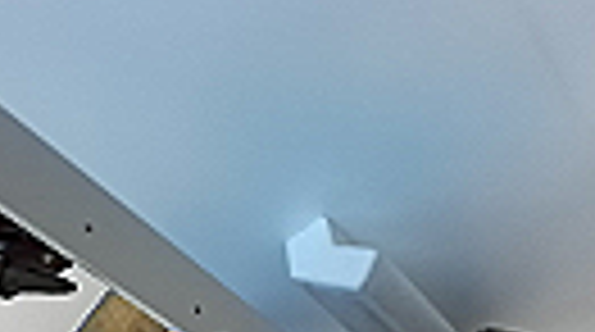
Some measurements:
Question: Give me the range from the camera to the spot at column 74, row 320. I need it in feet.
Answer: The camera is 6.6 ft from the spot at column 74, row 320.

Question: Tell me if the spot at column 70, row 311 is farther away than the spot at column 6, row 256. Answer yes or no.
Answer: Yes.

Question: Taking depth into account, what's the distance between the spot at column 70, row 311 and the spot at column 29, row 316 in feet?
Answer: ~0.6 ft

